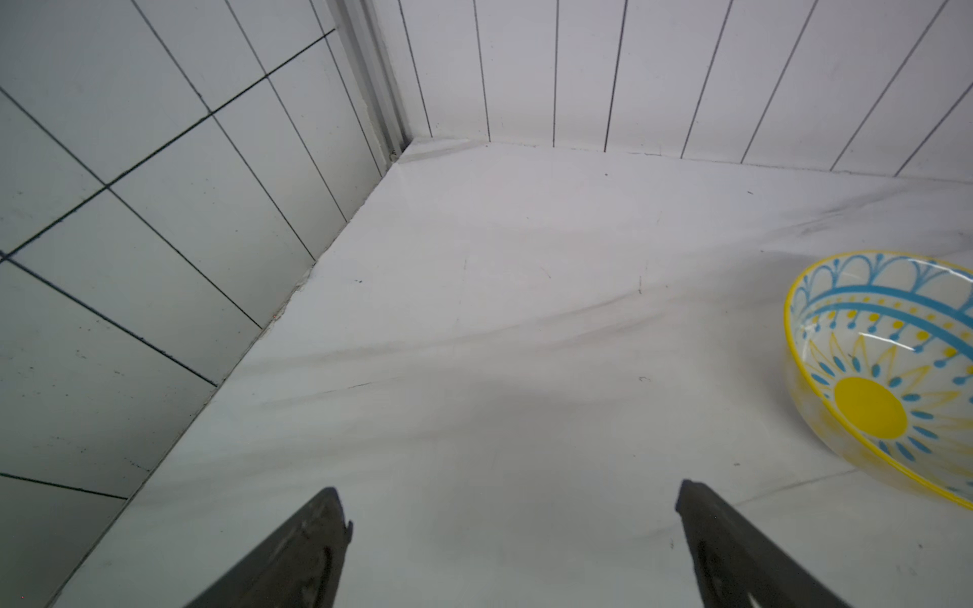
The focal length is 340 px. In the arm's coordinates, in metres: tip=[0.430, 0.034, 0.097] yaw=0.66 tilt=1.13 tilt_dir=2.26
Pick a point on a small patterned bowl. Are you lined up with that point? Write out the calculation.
Small patterned bowl: at (884, 378)
Spot straight below the gripper: (510, 535)
Offset right in the picture ~ 0.200 m
Offset up in the picture ~ 0.064 m
Picture right, in the arm's axes = (cos(yaw), sin(yaw)) = (cos(0.66), sin(0.66)) = (0.790, 0.613)
Picture up, in the arm's axes = (-sin(yaw), cos(yaw)) = (-0.613, 0.790)
Move = offset right * picture right + offset up * picture up = 0.200 * (0.790, 0.613) + 0.064 * (-0.613, 0.790) = (0.119, 0.173) m
Goal = tip + move = (0.430, 0.034) + (0.119, 0.173) = (0.549, 0.207) m
Length of the move = sqrt(0.119**2 + 0.173**2) = 0.210 m
Lined up (within 0.02 m)? 0.210 >= 0.02, so no
